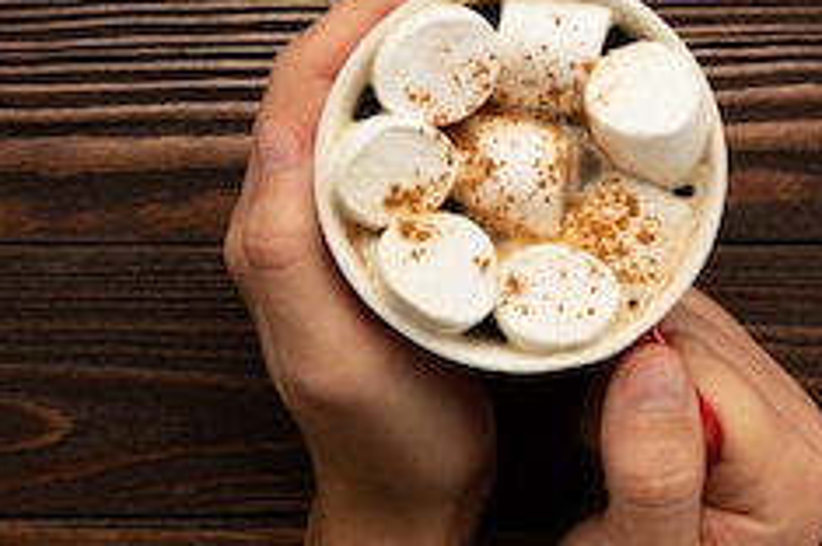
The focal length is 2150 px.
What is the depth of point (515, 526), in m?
0.562
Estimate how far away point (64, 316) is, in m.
0.570
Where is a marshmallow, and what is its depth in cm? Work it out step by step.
Location: (648, 110)
Edges: (620, 47), (680, 183)
Apparent size = sqrt((680 - 620)**2 + (183 - 47)**2) = 149 px
Physical size ~ 3.1 cm
Distance = focal length * physical size / apparent size = 2150 * 3.1 / 149 = 44.7 cm
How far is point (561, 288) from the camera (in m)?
0.441
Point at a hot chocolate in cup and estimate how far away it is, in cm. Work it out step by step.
Location: (522, 169)
Edges: (316, 197), (722, 145)
Apparent size = sqrt((722 - 316)**2 + (197 - 145)**2) = 409 px
Physical size ~ 8.6 cm
Distance = focal length * physical size / apparent size = 2150 * 8.6 / 409 = 45.2 cm
